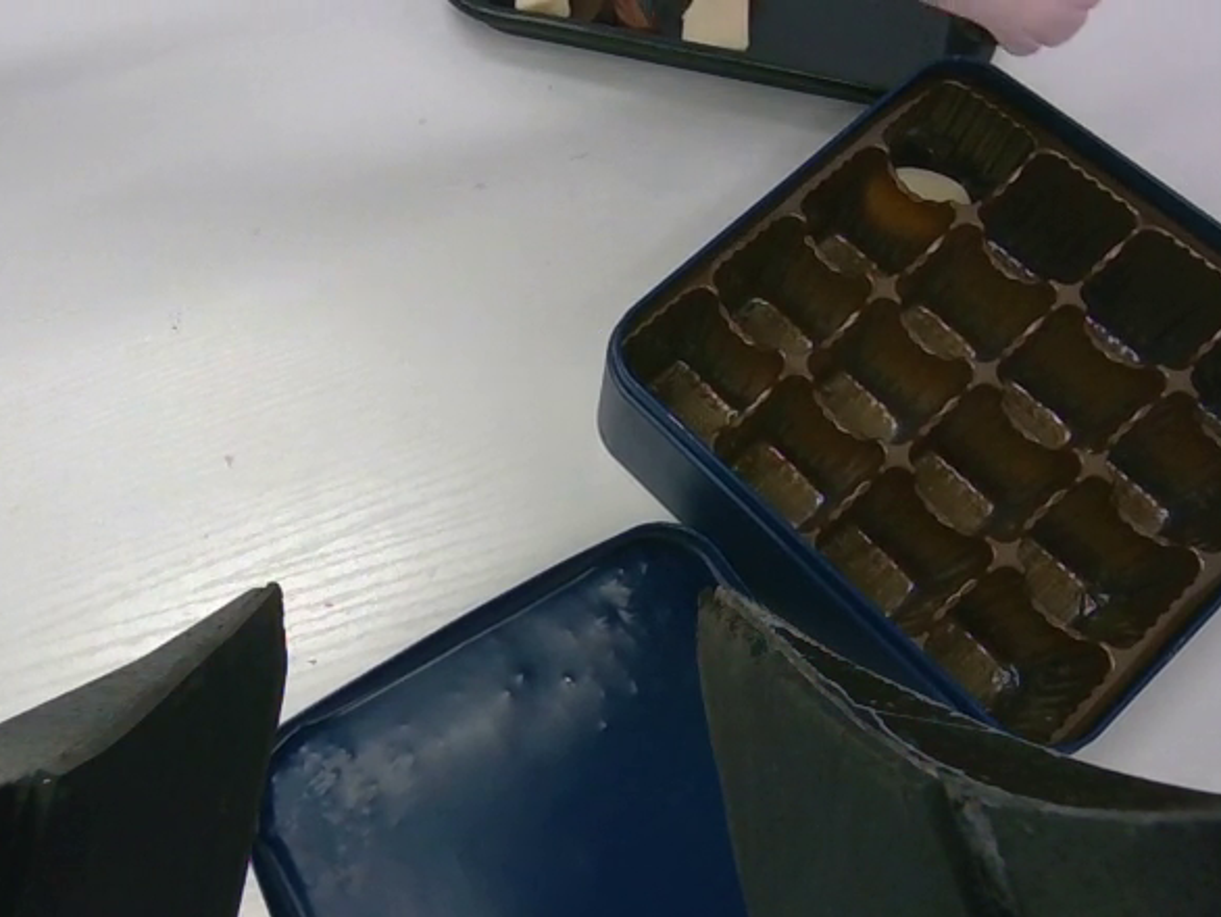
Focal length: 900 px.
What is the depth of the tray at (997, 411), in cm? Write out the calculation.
True size ~ 18.4 cm
Opposite edges: (762, 200), (1220, 600)
Size in pixels = sqrt((1220 - 762)**2 + (600 - 200)**2) = 608 px
Distance from the camera = focal length * true size / size in pixels = 900 * 18.4 / 608 = 27.2 cm
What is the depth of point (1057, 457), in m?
0.281
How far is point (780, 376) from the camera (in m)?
0.293
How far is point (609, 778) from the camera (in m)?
0.299
